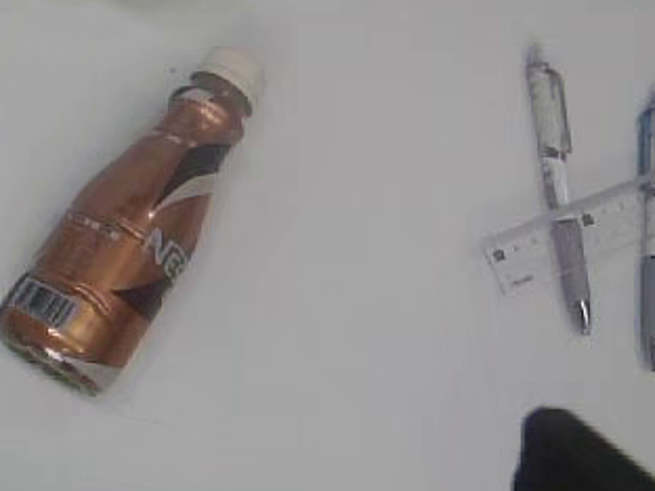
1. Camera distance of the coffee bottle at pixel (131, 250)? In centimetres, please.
Approx. 41.5 centimetres.
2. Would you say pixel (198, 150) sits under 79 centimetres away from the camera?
Yes.
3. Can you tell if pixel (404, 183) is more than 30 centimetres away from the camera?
Yes.
